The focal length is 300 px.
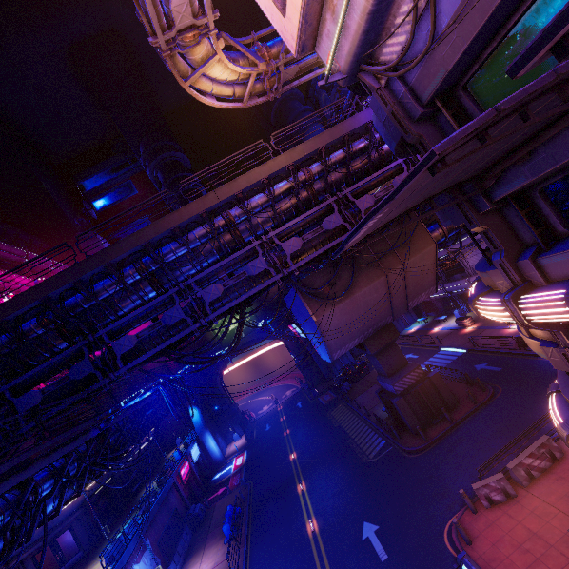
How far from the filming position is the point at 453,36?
6315 mm

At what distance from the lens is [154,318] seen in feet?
56.9

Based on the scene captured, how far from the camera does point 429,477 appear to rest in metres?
17.8

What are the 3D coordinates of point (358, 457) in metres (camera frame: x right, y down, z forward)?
(5.76, 13.50, 23.89)

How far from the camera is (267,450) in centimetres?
3615

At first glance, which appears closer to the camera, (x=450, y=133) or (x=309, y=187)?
(x=450, y=133)

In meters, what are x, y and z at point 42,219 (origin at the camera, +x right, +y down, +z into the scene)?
(-44.72, -12.04, 55.89)

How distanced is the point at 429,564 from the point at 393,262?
15525 millimetres

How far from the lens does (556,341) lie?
7.77 m

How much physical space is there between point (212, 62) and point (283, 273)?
411 inches

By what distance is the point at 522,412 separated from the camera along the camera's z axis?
1824 centimetres

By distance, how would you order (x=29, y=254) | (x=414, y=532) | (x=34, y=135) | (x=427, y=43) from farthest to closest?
(x=34, y=135)
(x=29, y=254)
(x=414, y=532)
(x=427, y=43)

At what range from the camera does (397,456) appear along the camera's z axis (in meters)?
21.2

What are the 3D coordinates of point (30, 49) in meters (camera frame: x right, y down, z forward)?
(-39.49, -36.52, 47.03)

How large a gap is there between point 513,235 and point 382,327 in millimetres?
16160

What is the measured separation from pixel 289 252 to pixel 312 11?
1043 cm

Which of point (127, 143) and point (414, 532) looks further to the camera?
point (127, 143)

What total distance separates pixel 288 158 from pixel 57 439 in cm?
1522

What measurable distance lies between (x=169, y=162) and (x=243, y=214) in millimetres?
43110

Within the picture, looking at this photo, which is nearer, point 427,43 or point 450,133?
point 427,43

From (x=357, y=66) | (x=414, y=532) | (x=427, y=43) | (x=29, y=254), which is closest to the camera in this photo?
(x=427, y=43)

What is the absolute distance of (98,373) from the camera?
14885 mm

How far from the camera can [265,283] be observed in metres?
16.2
